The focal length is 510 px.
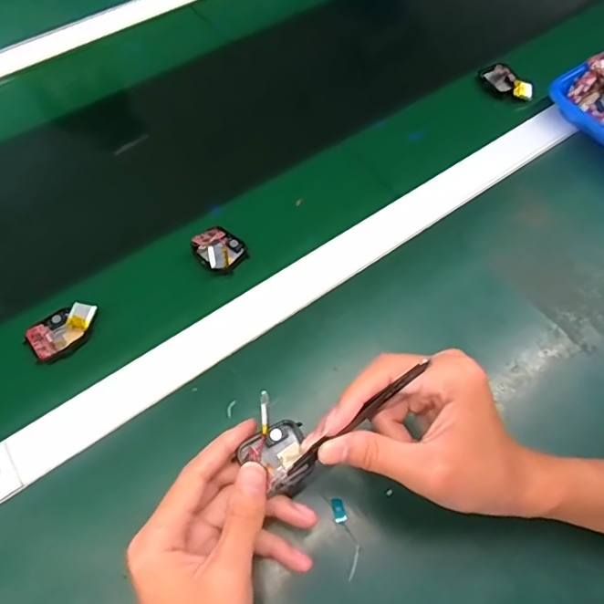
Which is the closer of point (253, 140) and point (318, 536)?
point (318, 536)

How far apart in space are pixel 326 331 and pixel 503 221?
20.2 centimetres

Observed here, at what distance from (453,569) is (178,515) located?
188mm

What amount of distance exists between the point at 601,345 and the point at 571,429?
3.28 inches

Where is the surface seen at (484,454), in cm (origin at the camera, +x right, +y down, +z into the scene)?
(10.2, 8.5, 28.5)

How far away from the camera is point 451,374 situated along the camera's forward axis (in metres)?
0.283

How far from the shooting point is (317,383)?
1.323 ft

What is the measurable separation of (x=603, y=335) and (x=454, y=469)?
0.773 feet

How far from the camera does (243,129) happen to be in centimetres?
146.9

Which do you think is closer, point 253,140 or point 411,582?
point 411,582

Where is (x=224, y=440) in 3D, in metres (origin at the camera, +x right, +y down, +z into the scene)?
(-0.048, 0.085, 0.316)

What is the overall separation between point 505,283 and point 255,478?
11.17 inches

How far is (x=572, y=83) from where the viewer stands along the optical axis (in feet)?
1.760

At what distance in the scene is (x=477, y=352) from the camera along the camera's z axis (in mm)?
422

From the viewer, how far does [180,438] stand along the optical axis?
1.252 feet

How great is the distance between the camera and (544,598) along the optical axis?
13.12 inches

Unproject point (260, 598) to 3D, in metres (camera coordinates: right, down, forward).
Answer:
(-0.026, 0.187, 0.322)

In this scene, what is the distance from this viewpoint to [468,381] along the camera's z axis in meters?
0.285

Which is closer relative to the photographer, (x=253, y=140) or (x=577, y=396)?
(x=577, y=396)

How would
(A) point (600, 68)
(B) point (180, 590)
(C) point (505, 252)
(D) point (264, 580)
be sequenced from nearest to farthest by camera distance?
1. (B) point (180, 590)
2. (D) point (264, 580)
3. (C) point (505, 252)
4. (A) point (600, 68)

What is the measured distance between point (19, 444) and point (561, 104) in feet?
1.922

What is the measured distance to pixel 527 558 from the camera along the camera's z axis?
1.131 ft

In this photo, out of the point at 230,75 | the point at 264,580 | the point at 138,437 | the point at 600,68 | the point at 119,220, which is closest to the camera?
the point at 264,580
